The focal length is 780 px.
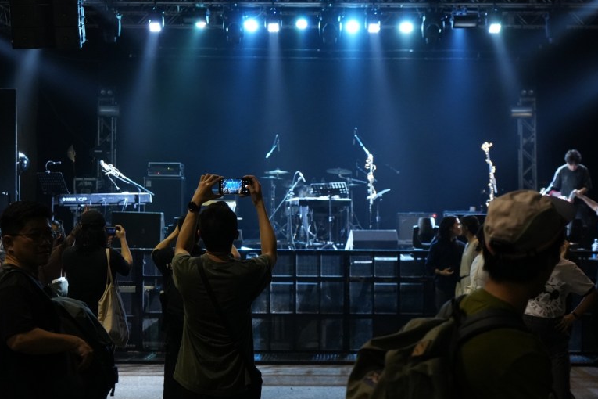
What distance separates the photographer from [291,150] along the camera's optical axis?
739 inches

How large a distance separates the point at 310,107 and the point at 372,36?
2237 mm

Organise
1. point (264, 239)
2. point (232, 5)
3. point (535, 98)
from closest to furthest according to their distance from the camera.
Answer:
point (264, 239) < point (232, 5) < point (535, 98)

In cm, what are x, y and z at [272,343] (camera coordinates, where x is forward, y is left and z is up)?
(891, 30, -164)

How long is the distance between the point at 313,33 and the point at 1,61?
22.0ft

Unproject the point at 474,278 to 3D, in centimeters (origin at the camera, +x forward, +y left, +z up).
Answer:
(517, -118, -53)

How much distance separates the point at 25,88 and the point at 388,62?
809 cm

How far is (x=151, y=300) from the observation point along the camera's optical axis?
9.17 m

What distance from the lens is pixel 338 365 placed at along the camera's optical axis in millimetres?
8459

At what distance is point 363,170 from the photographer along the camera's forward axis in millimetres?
17839

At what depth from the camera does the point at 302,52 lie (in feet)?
60.0

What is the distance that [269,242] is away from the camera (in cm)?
364

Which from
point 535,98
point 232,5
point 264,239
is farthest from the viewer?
point 535,98

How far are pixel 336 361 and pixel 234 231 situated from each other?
5379 millimetres

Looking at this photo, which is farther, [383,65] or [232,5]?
[383,65]

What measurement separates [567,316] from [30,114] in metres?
13.5

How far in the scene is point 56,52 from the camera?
17.1 m

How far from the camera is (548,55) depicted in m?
16.9

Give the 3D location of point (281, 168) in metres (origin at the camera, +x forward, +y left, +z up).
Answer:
(18.72, 0.41, 0.74)

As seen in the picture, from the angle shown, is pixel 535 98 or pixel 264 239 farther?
pixel 535 98

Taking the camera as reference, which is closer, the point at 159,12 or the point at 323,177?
the point at 159,12

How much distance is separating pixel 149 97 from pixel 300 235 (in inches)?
222

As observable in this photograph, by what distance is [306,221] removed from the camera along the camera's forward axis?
15.0m
